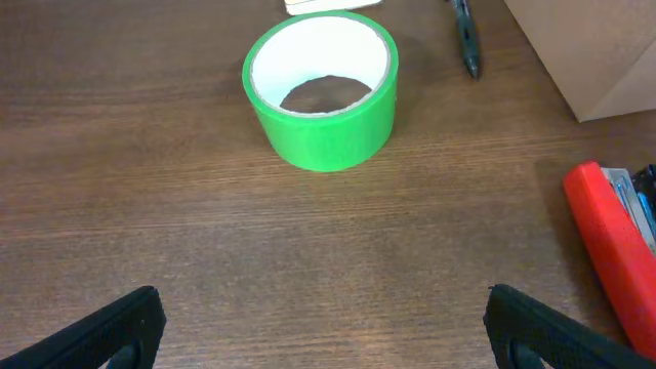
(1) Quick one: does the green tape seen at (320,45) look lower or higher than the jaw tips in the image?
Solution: higher
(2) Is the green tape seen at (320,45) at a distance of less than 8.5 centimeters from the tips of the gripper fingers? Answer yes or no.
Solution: no
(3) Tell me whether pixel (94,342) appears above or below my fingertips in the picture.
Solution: below
